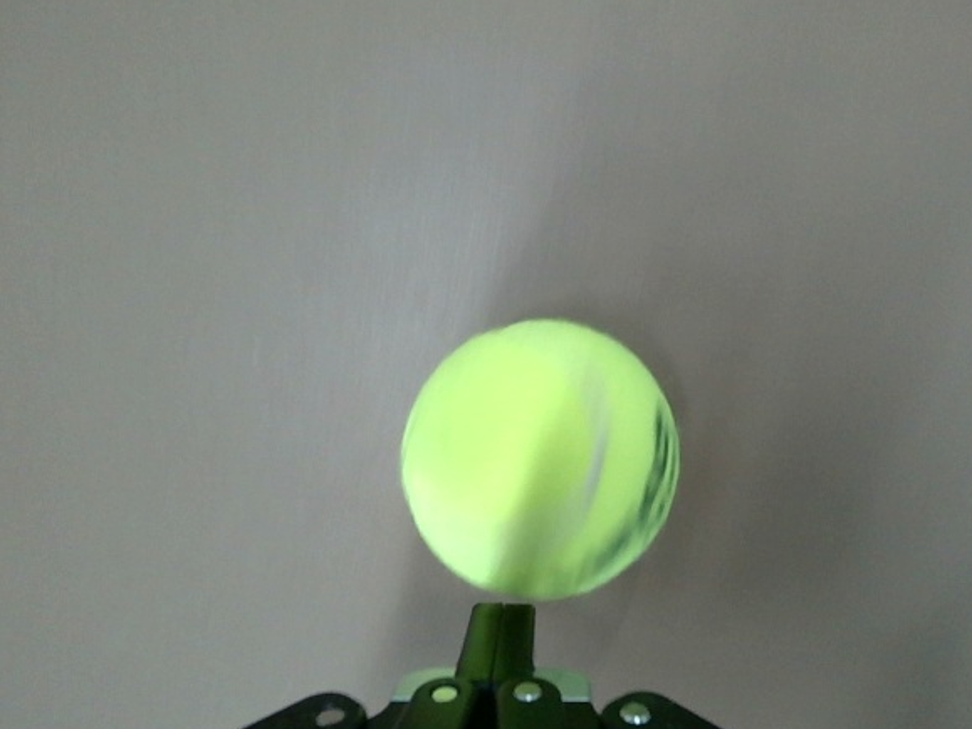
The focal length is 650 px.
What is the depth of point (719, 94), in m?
0.168
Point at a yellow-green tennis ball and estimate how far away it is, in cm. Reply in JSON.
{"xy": [543, 439], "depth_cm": 14.6}
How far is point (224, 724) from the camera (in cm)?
18.7
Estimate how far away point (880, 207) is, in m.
0.170
